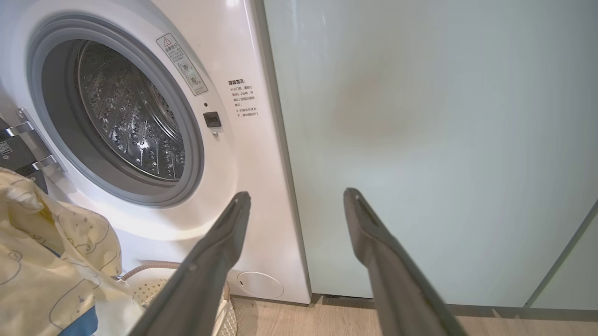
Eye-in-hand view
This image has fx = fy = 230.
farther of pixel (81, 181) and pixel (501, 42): Pixel (81, 181).
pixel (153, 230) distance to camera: 19.4 inches.
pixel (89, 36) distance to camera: 11.6 inches.
